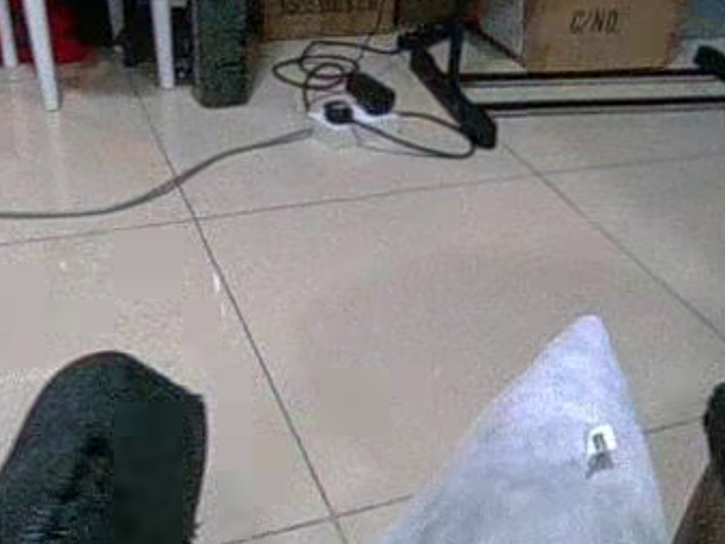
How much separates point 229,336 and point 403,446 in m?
0.25

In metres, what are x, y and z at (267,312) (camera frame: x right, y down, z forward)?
(-0.110, 0.050, 1.043)

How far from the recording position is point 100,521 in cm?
6.9

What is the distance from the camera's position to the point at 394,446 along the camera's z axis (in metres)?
0.89

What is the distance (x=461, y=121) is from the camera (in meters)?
1.49

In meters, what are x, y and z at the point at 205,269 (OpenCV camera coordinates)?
(-0.194, -0.001, 1.106)

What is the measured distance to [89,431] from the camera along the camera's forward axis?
0.08m

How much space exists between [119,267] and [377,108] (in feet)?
1.71

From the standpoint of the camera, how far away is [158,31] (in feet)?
4.89

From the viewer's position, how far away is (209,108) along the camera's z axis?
1503 mm

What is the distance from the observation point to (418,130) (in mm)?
1479

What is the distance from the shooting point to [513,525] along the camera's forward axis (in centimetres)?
32.8

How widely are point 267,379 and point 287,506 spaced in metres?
0.17

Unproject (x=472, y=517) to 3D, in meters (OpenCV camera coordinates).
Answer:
(0.045, 0.101, 0.354)

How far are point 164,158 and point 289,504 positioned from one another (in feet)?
2.28

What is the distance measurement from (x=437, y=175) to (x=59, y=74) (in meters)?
0.71

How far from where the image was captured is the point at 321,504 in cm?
82.3

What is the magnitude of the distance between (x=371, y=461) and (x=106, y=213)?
1.824 ft
